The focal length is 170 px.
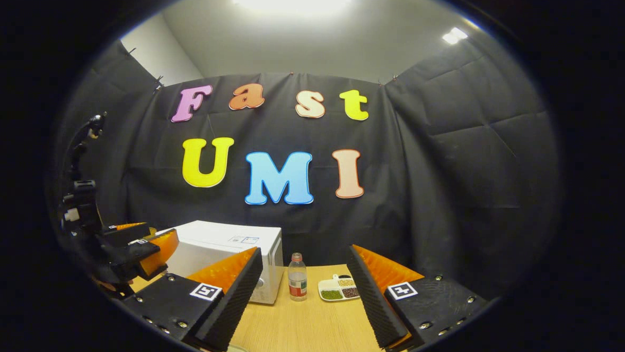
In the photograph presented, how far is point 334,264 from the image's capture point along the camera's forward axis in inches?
33.20

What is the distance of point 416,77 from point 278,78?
3.129 feet

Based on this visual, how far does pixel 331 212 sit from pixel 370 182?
29.6cm

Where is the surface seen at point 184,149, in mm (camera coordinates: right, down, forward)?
(-795, -189, 832)

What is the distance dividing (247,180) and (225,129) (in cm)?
39.9

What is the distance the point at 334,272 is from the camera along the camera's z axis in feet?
2.223

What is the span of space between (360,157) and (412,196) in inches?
15.29

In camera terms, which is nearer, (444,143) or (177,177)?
(444,143)

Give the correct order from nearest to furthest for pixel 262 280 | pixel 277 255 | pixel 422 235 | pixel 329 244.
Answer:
1. pixel 262 280
2. pixel 277 255
3. pixel 422 235
4. pixel 329 244

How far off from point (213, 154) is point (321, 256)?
908 mm

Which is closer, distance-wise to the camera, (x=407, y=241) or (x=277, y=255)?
(x=277, y=255)

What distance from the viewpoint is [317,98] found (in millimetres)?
1019

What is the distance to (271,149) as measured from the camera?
0.919m

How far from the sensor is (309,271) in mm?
694

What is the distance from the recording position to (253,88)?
1001 millimetres

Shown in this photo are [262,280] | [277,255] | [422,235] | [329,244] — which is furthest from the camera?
[329,244]

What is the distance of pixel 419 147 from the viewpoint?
2.589ft

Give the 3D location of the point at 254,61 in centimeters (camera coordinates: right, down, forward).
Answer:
(-78.0, -183.7, 178.1)

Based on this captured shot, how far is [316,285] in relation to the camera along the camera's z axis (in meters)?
0.553

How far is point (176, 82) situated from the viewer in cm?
130.0

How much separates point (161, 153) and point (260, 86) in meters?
0.862

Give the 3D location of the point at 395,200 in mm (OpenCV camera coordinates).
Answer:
(479, 160, 888)

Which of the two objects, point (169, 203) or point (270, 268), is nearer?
point (270, 268)
